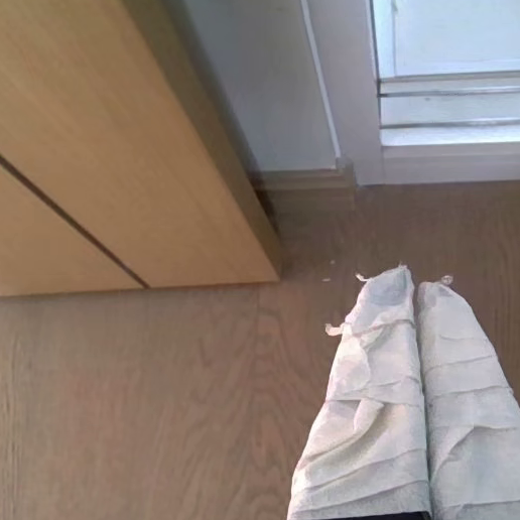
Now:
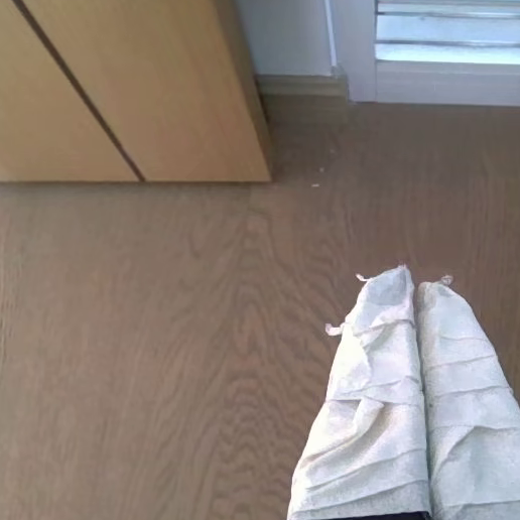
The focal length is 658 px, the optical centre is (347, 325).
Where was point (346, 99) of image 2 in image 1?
[353, 186]
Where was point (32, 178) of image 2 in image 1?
[35, 292]
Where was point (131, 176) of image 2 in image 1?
[134, 284]
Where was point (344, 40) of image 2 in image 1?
[346, 131]
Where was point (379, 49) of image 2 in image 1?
[384, 135]
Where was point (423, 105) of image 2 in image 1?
[434, 184]
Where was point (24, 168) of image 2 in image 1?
[26, 285]
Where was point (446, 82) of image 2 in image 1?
[457, 162]
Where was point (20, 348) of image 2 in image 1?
[33, 472]
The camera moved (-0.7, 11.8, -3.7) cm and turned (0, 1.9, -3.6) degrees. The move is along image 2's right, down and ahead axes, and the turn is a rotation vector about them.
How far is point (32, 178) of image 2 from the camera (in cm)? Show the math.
Same point in image 1: (35, 292)
Lens distortion: small
With the camera's turn undone = (35, 292) rotated by (0, -1.9, 3.6) degrees = (11, 271)
Disparity in y = 271 - 178 = 93 px
Pixels from centre = 271 - 325 = -54 px
Depth = (focal length × move down - pixels from centre × move ahead) / disparity = (658 × 11.8 - (-54) × (-3.7)) / 93 = (7764.4 - 199.8) / 93 = 7564.6 / 93 = 81.3 cm
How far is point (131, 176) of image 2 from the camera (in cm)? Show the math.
Same point in image 1: (134, 284)
Lens distortion: small
With the camera's turn undone = (134, 284) rotated by (0, -1.9, 3.6) degrees = (113, 269)
Disparity in y = 269 - 176 = 93 px
Pixels from centre = 269 - 325 = -56 px
Depth = (focal length × move down - pixels from centre × move ahead) / disparity = (658 × 11.8 - (-56) × (-3.7)) / 93 = (7764.4 - 207.2) / 93 = 7557.2 / 93 = 81.3 cm
